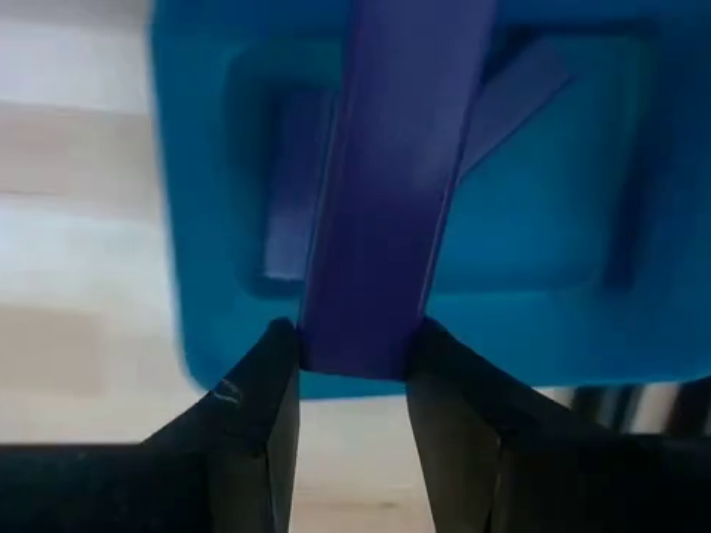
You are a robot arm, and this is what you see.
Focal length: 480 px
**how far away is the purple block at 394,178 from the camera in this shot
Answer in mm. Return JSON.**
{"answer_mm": 89}

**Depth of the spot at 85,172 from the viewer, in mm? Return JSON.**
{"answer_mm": 188}

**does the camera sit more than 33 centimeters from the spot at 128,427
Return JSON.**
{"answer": false}

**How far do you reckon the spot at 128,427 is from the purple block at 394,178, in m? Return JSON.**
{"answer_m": 0.201}

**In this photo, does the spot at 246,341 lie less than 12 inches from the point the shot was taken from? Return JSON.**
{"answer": true}

